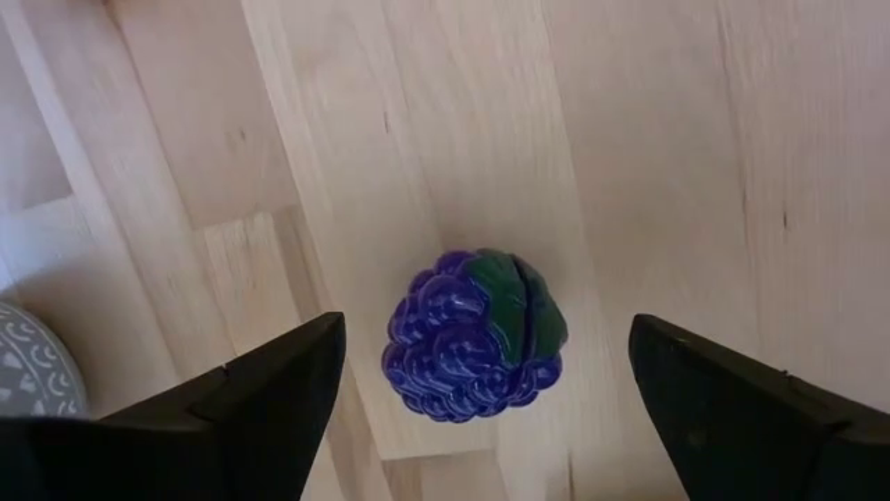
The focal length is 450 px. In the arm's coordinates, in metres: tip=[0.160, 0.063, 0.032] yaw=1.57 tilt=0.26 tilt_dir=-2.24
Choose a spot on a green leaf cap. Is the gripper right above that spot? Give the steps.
Green leaf cap: at (506, 309)
Spot straight below the gripper: (491, 332)
Gap right in the image ≈ 0.003 m
Gap up in the image ≈ 0.004 m
Image right, in the arm's axes = (cos(yaw), sin(yaw)) = (cos(1.57), sin(1.57)) = (0.001, 1.000)
Image up, in the arm's axes = (-sin(yaw), cos(yaw)) = (-1.000, 0.001)
Move = gap right × image right + gap up × image up = 0.003 × (0.001, 1.000) + 0.004 × (-1.000, 0.001) = (-0.004, 0.003) m
New position = tip + move = (0.160, 0.063) + (-0.004, 0.003) = (0.156, 0.066) m
Length of the move = √((-0.004)² + 0.003²) = 0.005 m
Lined up (within 0.02 m)? 0.005 < 0.02, so yes
